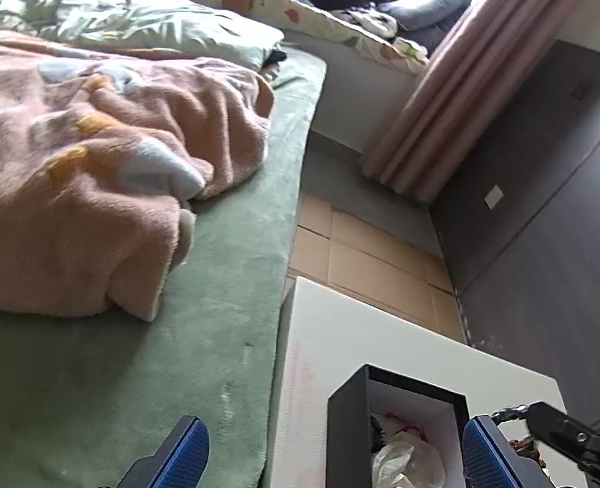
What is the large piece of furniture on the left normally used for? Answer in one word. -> Sleeping
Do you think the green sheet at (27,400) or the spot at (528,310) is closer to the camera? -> The green sheet at (27,400).
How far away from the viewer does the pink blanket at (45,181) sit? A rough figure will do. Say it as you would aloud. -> Twenty-one centimetres.
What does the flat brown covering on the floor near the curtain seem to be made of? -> It seems to be made of cardboard.
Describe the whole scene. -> This is a bedroom seen at a tilt, with a soft, rumpled blanket lying on a bed at the left. Beside the bed is a white surface holding an open dark box with a pale interior. Farther back are a long curtain, a window ledge with fabric items on it, and a dark panelled surface on the right.
